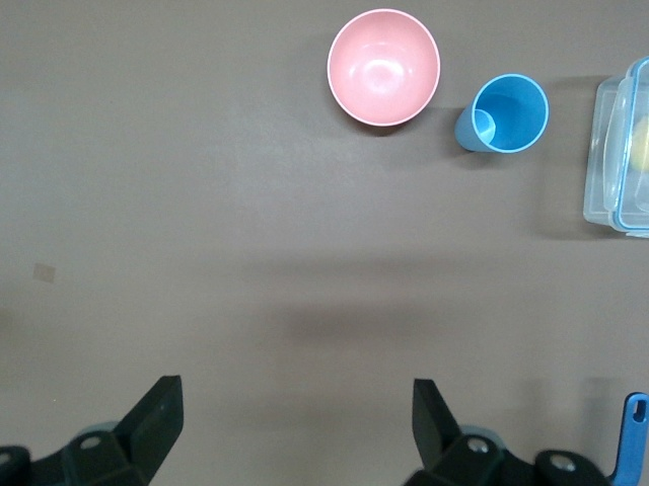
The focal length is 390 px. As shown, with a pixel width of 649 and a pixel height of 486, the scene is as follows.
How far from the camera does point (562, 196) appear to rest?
534 mm

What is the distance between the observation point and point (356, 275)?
551 millimetres

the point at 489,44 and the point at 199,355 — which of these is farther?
the point at 199,355

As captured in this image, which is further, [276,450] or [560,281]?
[276,450]

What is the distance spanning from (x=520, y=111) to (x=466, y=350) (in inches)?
12.88

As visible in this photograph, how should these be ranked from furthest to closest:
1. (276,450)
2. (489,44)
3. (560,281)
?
(276,450)
(560,281)
(489,44)

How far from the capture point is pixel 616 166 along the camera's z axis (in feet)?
1.569

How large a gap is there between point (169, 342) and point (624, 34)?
0.745 meters

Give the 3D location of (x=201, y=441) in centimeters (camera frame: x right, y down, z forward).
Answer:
(-18.9, 29.6, 58.4)

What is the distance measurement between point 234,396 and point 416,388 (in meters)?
0.494

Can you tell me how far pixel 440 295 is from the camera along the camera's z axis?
1.813 ft

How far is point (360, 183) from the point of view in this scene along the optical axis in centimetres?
53.6

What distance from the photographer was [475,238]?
1.780 ft

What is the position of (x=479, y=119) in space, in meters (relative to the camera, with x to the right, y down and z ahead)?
(0.202, -0.166, 0.519)

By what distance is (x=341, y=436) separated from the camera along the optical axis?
1.901 feet

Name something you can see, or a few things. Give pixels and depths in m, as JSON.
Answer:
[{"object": "pink bowl", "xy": [382, 67], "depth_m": 0.503}]

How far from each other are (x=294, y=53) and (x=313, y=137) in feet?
0.369

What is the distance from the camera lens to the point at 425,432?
0.129m
